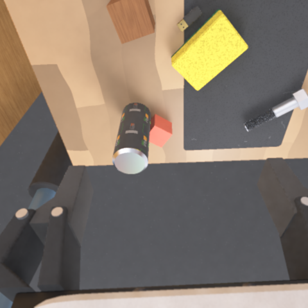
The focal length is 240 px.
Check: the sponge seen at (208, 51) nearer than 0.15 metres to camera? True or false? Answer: false
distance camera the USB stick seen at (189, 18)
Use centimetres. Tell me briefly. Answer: The range from the camera to the USB stick seen at (189, 18) is 34.0 centimetres.
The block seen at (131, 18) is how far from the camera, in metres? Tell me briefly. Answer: In this image, the depth of the block seen at (131, 18) is roughly 0.308 metres.
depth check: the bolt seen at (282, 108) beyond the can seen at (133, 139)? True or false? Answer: true
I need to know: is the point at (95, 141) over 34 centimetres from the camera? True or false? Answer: true
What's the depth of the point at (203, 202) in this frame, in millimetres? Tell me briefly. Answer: The depth of the point at (203, 202) is 1930 millimetres.
